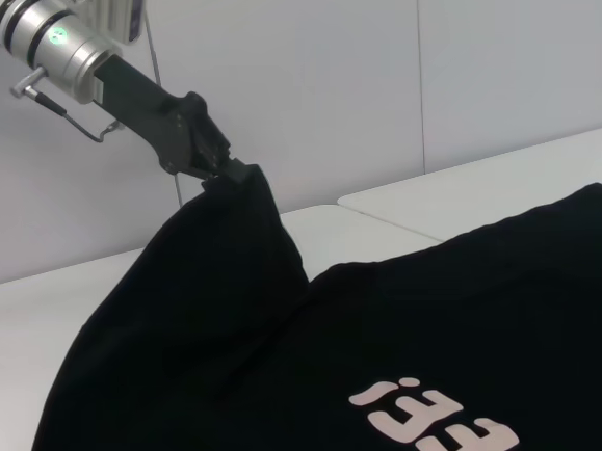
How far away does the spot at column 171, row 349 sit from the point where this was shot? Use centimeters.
About 45.3 cm

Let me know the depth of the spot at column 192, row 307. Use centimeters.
About 47.7 cm

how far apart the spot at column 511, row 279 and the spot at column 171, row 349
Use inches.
About 12.0 in

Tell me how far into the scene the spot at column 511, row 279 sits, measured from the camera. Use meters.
About 0.567 m

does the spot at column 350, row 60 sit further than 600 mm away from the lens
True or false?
True

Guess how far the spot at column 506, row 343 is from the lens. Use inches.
About 18.1 in

